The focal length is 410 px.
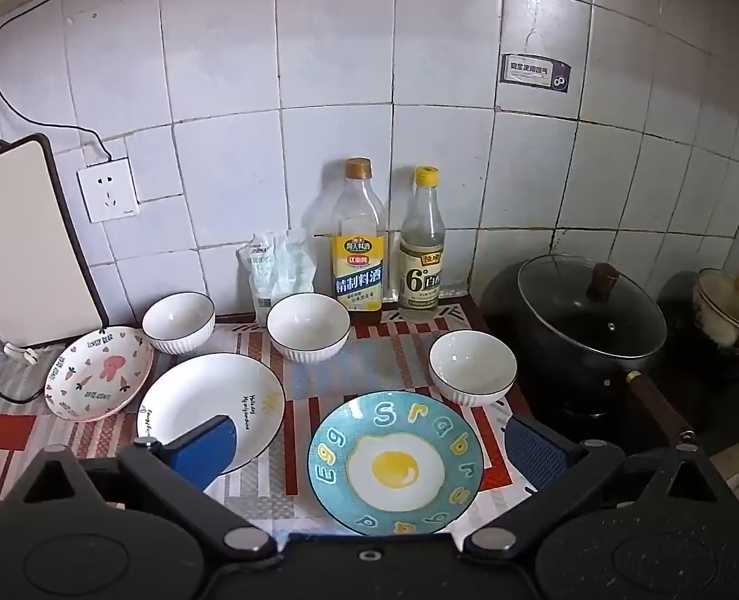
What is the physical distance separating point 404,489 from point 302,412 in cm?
17.0

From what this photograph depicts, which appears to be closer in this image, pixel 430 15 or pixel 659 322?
pixel 430 15

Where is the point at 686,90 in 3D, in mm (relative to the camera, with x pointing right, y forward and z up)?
(576, 526, 396)

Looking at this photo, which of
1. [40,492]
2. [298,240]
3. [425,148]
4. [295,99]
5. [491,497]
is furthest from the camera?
[298,240]

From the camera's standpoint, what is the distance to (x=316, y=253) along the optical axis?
2.114ft

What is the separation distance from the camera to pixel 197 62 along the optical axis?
44.5 cm

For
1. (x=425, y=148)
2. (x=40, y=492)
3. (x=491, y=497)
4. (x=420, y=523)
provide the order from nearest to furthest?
(x=40, y=492) → (x=420, y=523) → (x=491, y=497) → (x=425, y=148)

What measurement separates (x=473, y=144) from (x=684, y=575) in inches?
24.02

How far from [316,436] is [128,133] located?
0.479m

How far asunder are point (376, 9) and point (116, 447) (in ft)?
2.180

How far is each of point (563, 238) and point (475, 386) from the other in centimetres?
34.5

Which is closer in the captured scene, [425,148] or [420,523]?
[420,523]

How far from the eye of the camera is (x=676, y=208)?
2.241 feet

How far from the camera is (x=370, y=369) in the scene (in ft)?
1.932

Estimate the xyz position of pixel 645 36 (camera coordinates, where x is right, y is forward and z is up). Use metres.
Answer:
(0.448, 0.470, 0.441)

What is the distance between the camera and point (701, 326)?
0.645m

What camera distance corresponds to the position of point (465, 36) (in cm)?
47.3

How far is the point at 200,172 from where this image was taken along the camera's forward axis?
53.9 cm

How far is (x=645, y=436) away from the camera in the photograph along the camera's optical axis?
53.1 cm

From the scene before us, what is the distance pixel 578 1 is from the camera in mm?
441

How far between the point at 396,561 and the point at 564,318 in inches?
21.14

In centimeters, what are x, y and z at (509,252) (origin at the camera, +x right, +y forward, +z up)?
(24.4, 70.1, 8.6)
